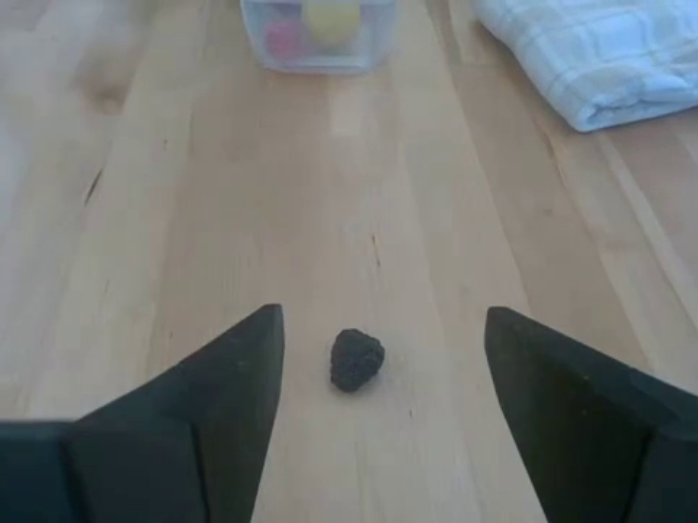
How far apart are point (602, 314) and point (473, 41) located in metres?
0.252

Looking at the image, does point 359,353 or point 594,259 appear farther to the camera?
point 594,259

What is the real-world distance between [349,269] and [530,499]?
0.428 feet

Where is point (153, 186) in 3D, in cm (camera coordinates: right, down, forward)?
(-11.7, -4.5, 28.0)

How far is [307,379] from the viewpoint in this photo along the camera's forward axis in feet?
0.701

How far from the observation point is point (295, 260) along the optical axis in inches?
9.93

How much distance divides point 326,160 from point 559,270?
150 millimetres

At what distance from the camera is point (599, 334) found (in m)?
0.233

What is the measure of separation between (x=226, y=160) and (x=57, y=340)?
140 millimetres

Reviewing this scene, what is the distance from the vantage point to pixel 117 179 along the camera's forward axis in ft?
0.927

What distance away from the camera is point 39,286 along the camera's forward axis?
237mm

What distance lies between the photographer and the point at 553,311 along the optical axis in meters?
0.239

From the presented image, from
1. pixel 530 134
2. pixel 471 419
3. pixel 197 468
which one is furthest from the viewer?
pixel 530 134

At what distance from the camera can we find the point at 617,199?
0.286 meters

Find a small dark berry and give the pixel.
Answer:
[358,361]

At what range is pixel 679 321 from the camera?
238 mm

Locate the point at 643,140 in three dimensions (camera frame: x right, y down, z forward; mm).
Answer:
(196, -81, 319)

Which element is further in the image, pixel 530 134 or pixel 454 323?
pixel 530 134
